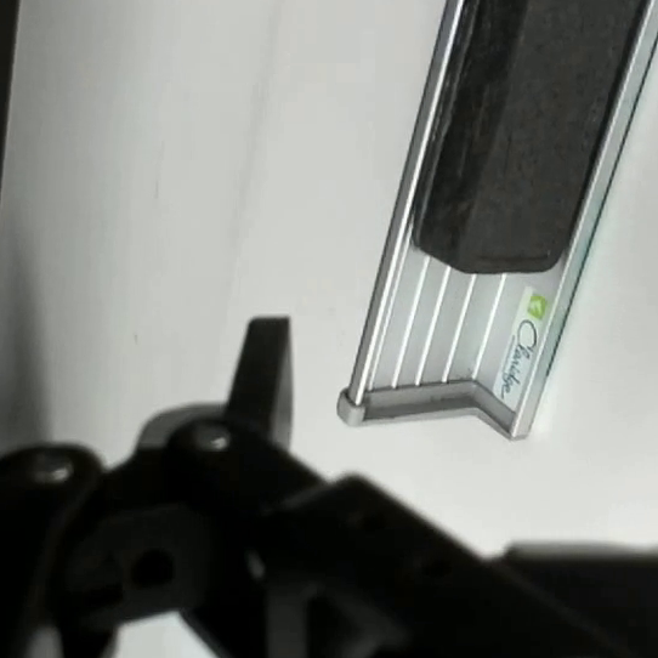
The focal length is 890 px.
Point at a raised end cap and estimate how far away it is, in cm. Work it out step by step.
Position in the image: (429, 403)
Endpoints: (339, 396), (514, 411)
Span in the image = sqrt((514 - 339)^2 + (411 - 396)^2) = 176 px
Physical span: about 7.2 cm
Distance from the camera = focal length * physical span / span in the image = 890 * 7.2 / 176 = 36.4 cm
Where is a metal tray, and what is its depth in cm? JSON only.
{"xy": [448, 333], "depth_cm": 34.7}
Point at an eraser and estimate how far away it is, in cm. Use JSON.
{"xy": [539, 80], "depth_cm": 28.0}
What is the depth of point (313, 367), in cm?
49.8
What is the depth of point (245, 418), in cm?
12.2
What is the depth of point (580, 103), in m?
0.29
